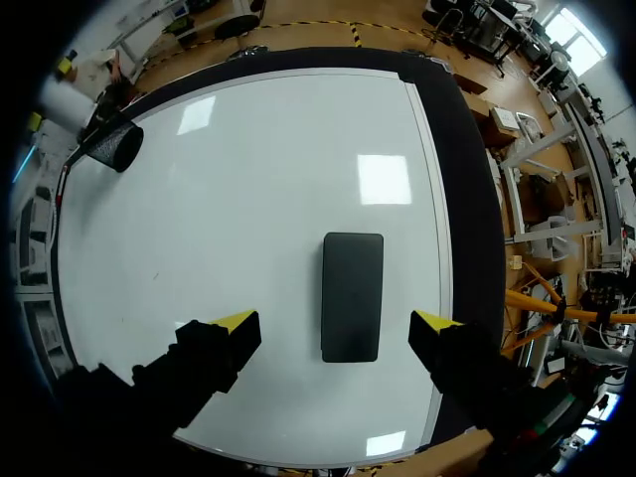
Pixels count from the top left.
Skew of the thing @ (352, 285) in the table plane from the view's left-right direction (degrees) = 88
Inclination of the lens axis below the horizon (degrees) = 84
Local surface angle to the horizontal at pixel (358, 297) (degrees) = 2
